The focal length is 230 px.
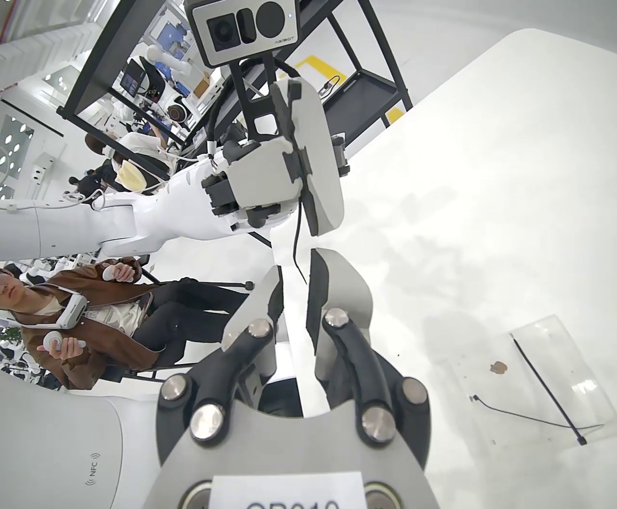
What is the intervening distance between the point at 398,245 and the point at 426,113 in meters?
0.252

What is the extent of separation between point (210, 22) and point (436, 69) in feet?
4.971

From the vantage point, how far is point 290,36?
14.0 centimetres

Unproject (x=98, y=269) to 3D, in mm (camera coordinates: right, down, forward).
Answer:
(-920, 111, 1003)

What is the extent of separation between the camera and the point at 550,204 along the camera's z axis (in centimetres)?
23.5

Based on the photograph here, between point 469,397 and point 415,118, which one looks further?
point 415,118

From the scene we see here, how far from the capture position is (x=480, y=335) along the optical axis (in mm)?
231

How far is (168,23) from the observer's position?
2722mm

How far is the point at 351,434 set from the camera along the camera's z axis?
55mm

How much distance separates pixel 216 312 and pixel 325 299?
1077 mm

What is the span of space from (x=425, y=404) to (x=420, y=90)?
59.81 inches

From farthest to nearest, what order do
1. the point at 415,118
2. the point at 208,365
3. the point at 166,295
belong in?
the point at 166,295, the point at 415,118, the point at 208,365

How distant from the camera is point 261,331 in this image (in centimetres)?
8.0

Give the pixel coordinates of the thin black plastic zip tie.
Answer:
(299, 219)

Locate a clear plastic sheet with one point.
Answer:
(565, 347)

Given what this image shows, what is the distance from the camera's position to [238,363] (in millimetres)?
71

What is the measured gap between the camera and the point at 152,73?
1.656 meters

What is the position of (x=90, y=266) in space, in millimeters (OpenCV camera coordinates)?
(-944, 95, 990)

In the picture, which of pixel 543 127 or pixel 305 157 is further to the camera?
pixel 543 127
